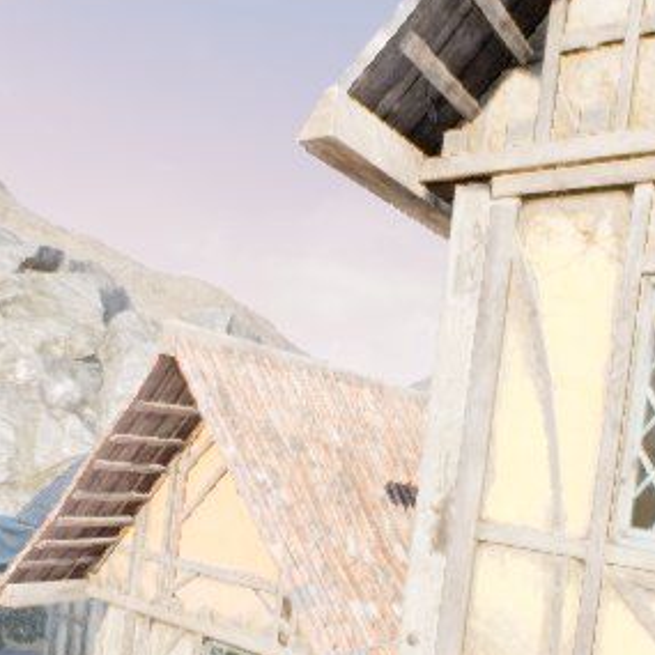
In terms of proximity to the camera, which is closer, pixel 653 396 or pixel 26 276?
pixel 653 396

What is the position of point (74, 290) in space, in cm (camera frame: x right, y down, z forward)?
(-1433, -150, 4568)

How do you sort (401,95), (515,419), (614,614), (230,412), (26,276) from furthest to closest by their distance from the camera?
(26,276)
(230,412)
(401,95)
(515,419)
(614,614)

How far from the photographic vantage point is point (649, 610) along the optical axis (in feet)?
10.5

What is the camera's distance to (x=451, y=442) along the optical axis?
13.5ft

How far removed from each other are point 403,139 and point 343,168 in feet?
1.29

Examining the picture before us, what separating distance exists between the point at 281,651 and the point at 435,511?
3.45 meters

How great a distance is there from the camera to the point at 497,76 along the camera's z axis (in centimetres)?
444

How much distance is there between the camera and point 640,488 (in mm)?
3388

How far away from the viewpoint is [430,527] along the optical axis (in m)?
4.07

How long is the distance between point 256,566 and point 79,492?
6.55 feet

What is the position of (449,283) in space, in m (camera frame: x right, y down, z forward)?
(0.73, -0.21, 4.38)

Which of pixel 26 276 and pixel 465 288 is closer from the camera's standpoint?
pixel 465 288

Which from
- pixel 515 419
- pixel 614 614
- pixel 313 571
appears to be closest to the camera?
pixel 614 614

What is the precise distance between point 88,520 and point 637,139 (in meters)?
6.64

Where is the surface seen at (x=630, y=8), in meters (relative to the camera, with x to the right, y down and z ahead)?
(1.54, -1.54, 3.96)

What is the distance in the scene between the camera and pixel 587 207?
394 cm

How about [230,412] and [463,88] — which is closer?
[463,88]

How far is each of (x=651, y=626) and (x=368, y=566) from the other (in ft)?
12.5

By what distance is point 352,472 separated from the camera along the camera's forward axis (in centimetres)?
762

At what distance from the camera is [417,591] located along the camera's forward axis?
159 inches

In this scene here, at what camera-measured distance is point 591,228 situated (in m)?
3.89

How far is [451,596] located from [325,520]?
9.70 feet
